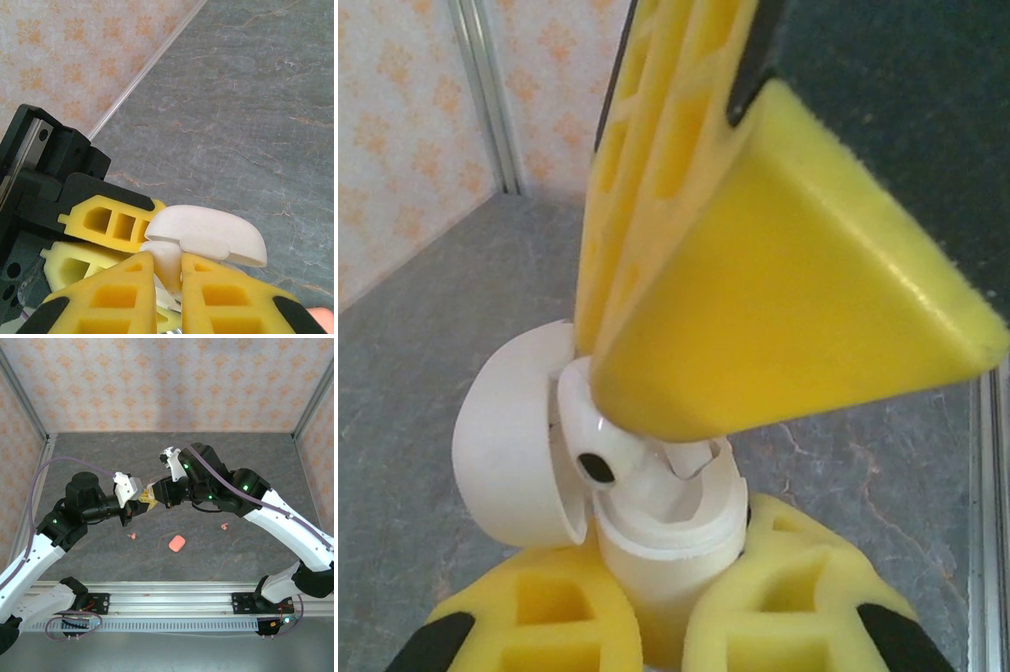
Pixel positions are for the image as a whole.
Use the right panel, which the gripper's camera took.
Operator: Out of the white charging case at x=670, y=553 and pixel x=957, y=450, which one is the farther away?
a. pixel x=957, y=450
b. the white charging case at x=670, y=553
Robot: a.
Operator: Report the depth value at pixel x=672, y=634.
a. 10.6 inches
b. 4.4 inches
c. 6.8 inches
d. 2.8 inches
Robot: d.
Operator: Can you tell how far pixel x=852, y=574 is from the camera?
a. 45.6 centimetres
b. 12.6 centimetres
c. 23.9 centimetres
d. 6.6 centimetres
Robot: d.
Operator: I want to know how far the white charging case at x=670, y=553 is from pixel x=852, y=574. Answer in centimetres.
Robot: 2.2 centimetres
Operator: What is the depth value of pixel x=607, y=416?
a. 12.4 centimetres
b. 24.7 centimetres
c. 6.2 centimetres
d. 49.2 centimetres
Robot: c.
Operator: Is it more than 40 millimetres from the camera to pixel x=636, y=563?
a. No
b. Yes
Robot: b.
